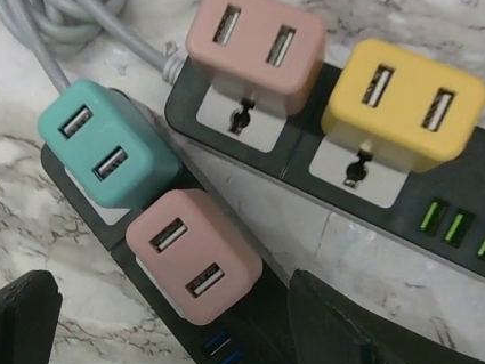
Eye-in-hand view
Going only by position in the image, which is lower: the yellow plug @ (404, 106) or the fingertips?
the fingertips
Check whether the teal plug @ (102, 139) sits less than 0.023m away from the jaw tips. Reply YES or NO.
NO
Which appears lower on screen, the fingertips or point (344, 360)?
point (344, 360)
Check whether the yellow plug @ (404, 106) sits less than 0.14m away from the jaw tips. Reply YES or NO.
YES
